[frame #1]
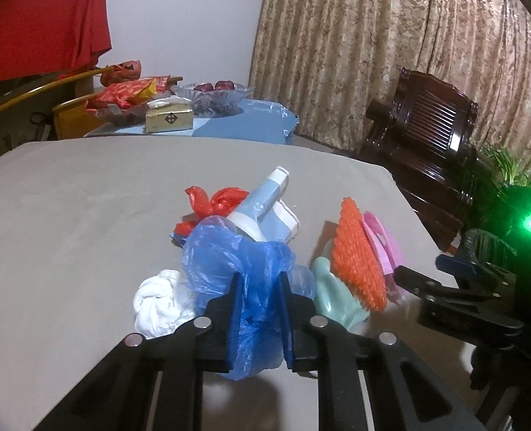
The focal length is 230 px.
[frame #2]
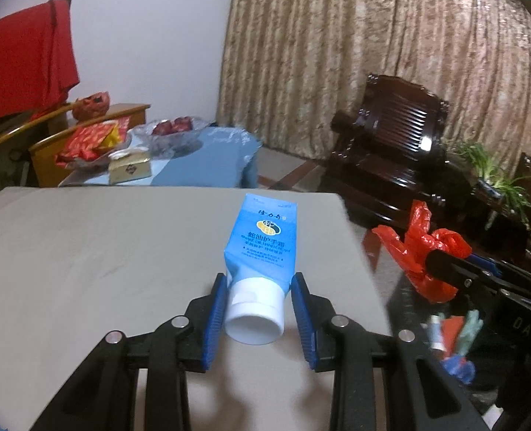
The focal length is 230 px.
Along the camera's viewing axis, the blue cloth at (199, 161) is 66.4 cm out.
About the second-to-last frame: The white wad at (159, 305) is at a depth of 13.6 cm.
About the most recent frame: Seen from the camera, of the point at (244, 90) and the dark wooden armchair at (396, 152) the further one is the point at (244, 90).
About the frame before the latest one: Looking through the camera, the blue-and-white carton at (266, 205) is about 19.8 cm away.
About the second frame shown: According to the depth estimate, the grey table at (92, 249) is 32.5 cm from the camera.
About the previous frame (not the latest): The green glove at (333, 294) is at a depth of 16.2 cm.
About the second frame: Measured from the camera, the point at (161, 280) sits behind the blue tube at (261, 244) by 15.7 cm.
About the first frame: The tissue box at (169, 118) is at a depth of 47.7 cm.
